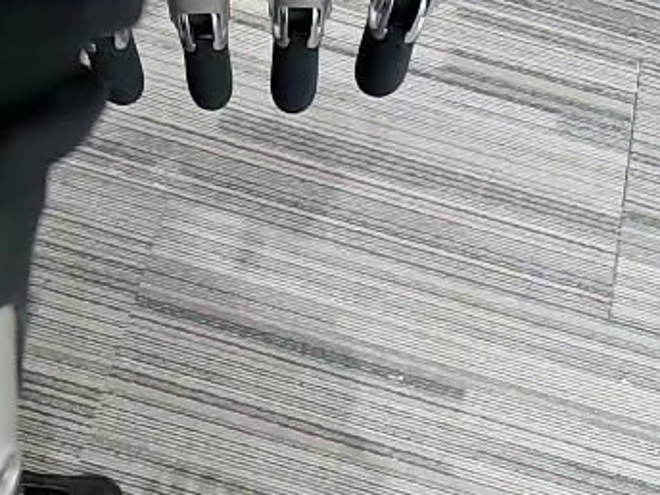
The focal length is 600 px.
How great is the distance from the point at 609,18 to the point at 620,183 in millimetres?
199

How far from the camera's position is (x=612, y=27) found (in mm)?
746

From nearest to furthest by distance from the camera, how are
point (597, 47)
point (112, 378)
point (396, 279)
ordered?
point (112, 378) → point (396, 279) → point (597, 47)

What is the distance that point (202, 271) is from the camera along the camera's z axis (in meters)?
0.597

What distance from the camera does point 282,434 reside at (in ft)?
1.908

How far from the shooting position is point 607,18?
2.451ft

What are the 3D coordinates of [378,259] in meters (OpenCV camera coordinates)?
(0.049, 0.013, 0.636)

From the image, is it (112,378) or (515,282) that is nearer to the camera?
(112,378)

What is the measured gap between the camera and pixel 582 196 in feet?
2.282

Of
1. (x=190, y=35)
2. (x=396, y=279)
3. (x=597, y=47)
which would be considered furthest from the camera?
(x=597, y=47)

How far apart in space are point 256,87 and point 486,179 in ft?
0.876

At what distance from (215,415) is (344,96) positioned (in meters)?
0.362

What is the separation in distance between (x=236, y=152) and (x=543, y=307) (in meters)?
0.356

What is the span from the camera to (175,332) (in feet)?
1.903

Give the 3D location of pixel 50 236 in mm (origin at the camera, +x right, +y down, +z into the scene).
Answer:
(-281, -11, 576)

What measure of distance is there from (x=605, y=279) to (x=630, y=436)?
0.158 metres

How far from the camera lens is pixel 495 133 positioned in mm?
692

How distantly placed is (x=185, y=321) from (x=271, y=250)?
11.4 centimetres

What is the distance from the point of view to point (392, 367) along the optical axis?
0.616 m

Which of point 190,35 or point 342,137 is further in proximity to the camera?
point 342,137

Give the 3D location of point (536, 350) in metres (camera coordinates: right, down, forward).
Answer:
(0.205, 0.104, 0.650)

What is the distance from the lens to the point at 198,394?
0.573 meters
